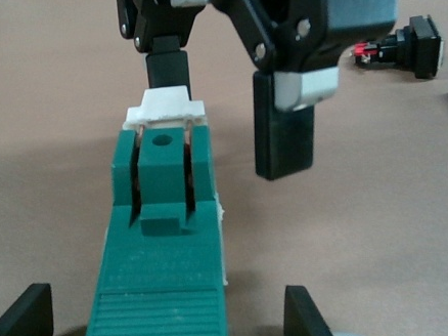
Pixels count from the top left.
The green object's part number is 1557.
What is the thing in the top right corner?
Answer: A small black part with a red bit
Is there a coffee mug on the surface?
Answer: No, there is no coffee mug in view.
up or down in the cam view to aim at the point @ column 166, row 108
Answer: That's a move up.
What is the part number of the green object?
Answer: The green object's part number is 1557.
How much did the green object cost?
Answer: The photo doesn't show what the green object cost, so I can't tell.
What distance is the dark-green block @ column 160, row 288 from the robot's fingertips?
Answer: The gap is 4.2 centimetres.
Tell me how much farther the gripper must advance to line up with the point @ column 166, row 108.
Answer: The point @ column 166, row 108 is 3.0 centimetres ahead.
